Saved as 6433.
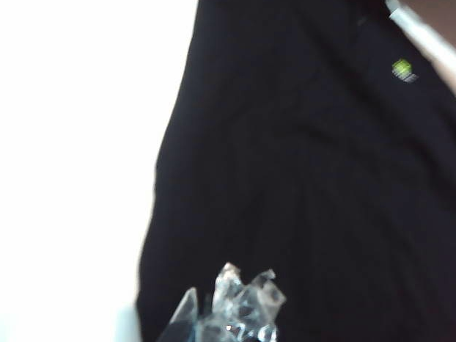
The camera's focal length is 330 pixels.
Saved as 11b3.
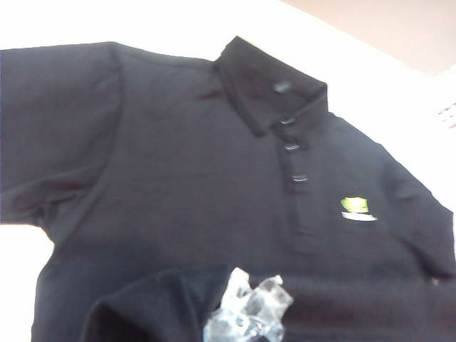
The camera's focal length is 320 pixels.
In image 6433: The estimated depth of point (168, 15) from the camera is 28.6 cm.
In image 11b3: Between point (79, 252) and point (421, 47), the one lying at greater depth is point (421, 47).
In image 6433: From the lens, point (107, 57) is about 23.4 cm away.
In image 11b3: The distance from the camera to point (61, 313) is 21.8 cm.
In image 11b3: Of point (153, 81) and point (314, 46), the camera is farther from point (314, 46).
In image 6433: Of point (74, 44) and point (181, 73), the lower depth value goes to point (74, 44).
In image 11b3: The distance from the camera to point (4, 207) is 22.9 cm.
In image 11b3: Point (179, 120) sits 33.8 cm from the camera.
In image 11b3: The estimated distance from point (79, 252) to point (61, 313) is 4.3 cm.
